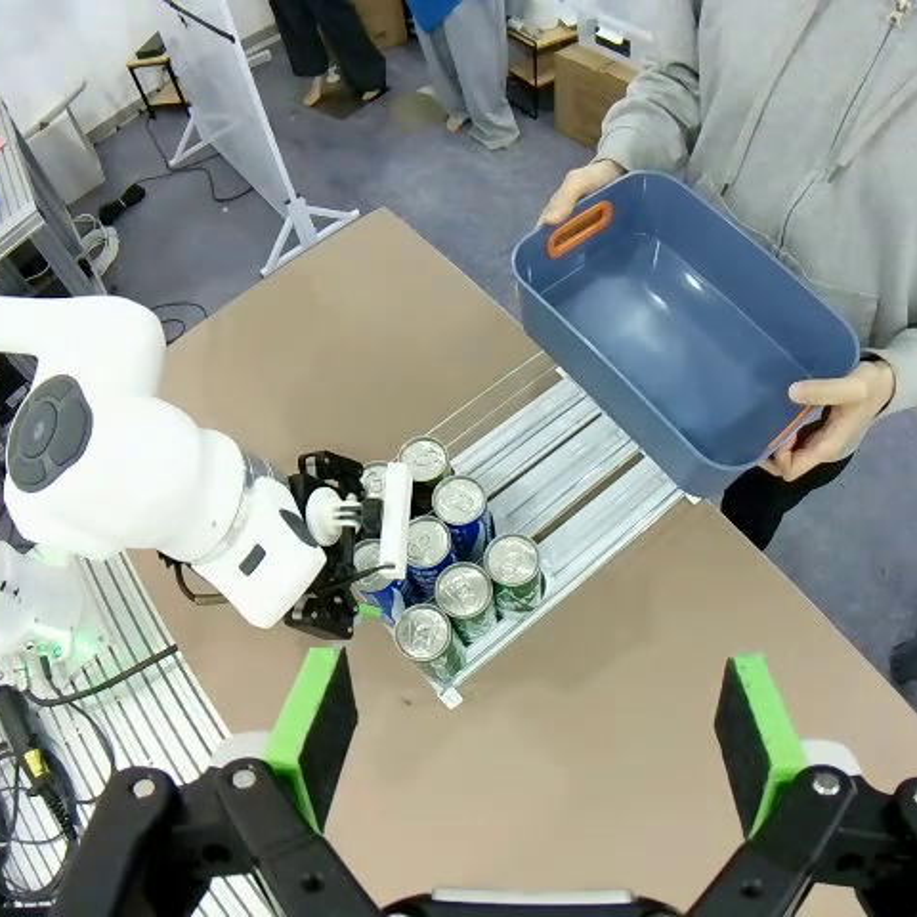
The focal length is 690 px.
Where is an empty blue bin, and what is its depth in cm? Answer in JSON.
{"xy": [686, 341], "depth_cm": 65.1}
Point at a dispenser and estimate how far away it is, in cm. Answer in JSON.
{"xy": [551, 455], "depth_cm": 81.5}
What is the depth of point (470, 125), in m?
2.389
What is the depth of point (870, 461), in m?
1.800
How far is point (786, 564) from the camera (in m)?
1.683
